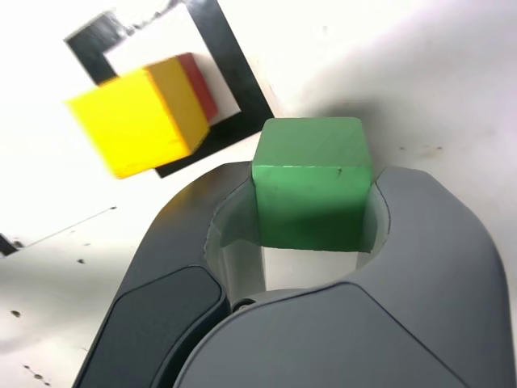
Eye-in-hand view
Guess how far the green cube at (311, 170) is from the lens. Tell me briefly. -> Approximately 9.9 cm.
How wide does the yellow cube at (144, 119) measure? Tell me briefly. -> About 5.3 cm.
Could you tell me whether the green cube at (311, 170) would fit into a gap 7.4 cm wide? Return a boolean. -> true
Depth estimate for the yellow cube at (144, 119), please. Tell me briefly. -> Approximately 13.1 cm.
